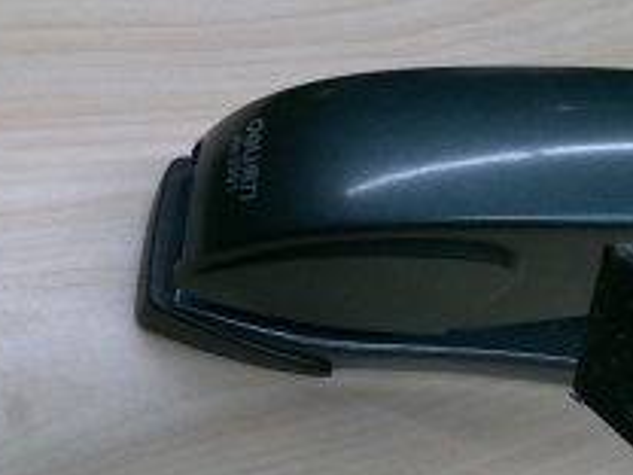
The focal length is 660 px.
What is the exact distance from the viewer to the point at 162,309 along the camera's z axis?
15.6 centimetres

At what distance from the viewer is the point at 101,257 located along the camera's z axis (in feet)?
0.56

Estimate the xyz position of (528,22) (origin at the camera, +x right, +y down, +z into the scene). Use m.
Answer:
(0.076, -0.079, 0.263)

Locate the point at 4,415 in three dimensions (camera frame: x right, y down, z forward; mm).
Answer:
(-72, 42, 143)

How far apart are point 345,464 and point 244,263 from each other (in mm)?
61

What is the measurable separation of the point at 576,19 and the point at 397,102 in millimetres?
164

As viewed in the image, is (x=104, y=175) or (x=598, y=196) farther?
(x=104, y=175)

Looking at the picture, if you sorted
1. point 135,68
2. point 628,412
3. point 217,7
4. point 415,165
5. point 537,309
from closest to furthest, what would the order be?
point 628,412 → point 415,165 → point 537,309 → point 135,68 → point 217,7

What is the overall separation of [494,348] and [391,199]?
0.07m

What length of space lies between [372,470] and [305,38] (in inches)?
5.57

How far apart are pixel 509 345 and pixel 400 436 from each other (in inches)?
1.44

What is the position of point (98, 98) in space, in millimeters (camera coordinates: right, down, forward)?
(-65, -42, 193)

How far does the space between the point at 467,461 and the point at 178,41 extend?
15.1 cm

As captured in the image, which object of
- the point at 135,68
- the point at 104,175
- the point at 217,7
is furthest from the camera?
the point at 217,7

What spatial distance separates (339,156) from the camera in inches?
5.22

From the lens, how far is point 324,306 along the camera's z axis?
15.2 cm

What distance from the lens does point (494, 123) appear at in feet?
0.45

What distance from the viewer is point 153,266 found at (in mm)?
161

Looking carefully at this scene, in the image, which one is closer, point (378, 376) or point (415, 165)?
point (415, 165)

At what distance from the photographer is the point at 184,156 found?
0.595 feet

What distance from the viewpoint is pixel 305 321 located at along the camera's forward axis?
16.2 cm

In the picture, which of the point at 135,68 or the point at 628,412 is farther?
the point at 135,68

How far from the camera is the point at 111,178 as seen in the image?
18.1 centimetres
